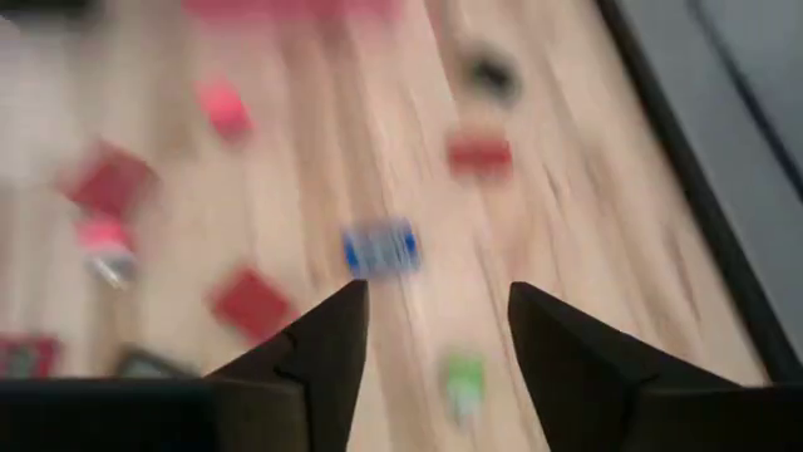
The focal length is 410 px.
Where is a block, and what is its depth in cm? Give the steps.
Location: (252, 306)
Edges: (235, 327), (270, 285)
Span in pixels = √((270 - 235)² + (327 - 285)²) = 55 px
Physical span ≈ 4.0 cm
Distance from the camera = focal length × physical span / span in pixels = 410 × 4.0 / 55 = 29.8 cm
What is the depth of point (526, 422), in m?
0.34
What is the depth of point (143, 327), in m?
0.32
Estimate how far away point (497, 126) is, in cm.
43.8
